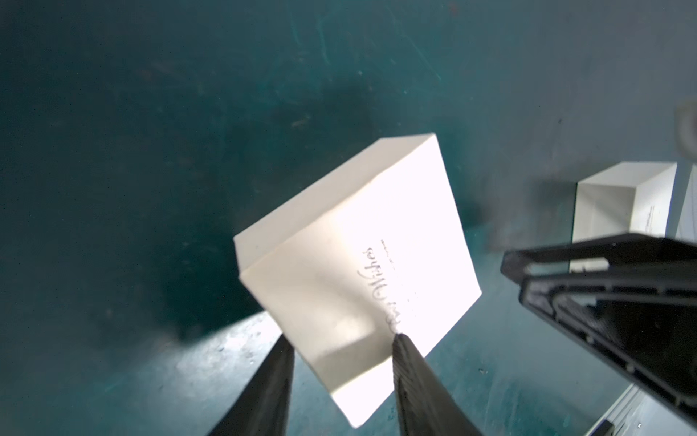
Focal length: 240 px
Up/down to aim the gripper at the box @ (x=357, y=268) (camera frame) - Up.
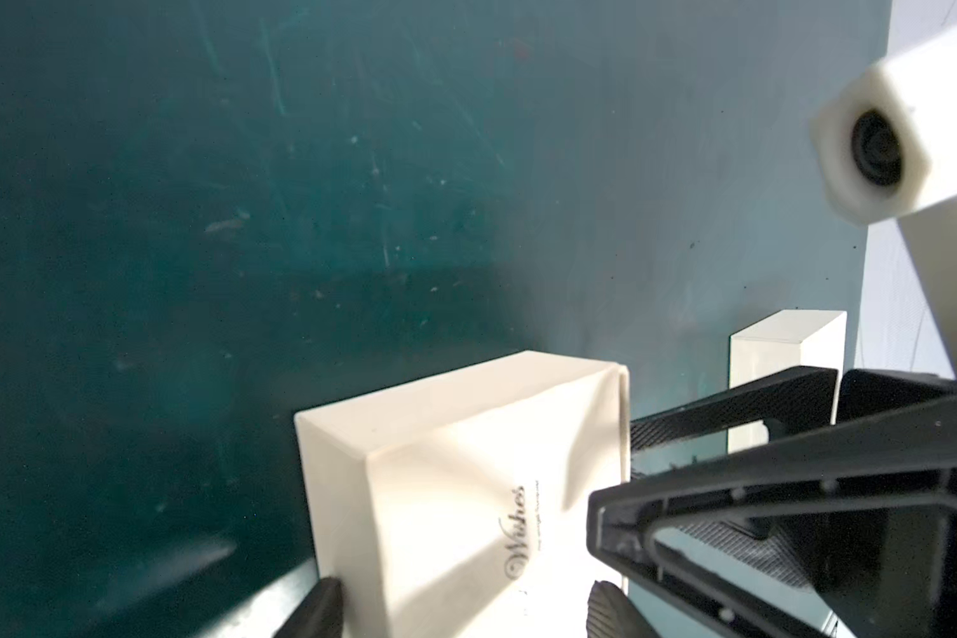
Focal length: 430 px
Up/down to aim the gripper at the white box @ (x=454, y=468) (camera frame) - Up.
